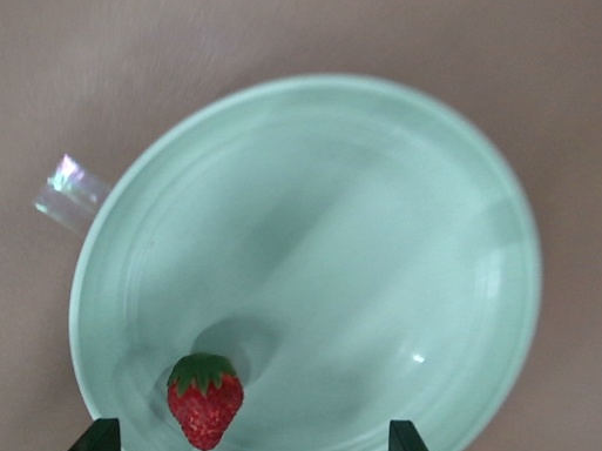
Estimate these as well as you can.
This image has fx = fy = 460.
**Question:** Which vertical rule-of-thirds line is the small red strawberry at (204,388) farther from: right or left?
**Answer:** right

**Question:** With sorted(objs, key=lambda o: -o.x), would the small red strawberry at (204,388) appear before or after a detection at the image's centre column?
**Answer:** after

